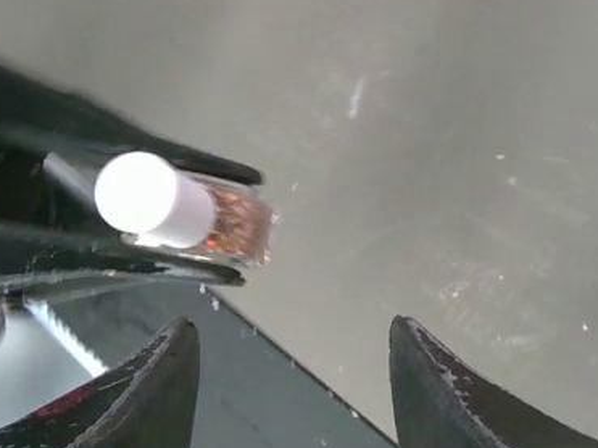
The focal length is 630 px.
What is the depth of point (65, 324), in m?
0.55
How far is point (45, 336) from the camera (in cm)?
55.9
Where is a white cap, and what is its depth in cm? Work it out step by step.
Position in the image: (144, 197)
Edge pixels: (144, 233), (167, 163)
Size in pixels = sqrt((167 - 144)^2 + (233 - 163)^2) = 74 px
True size: about 1.4 cm
Depth = focal length * true size / size in pixels = 630 * 1.4 / 74 = 11.9 cm
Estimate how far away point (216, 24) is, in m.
0.47
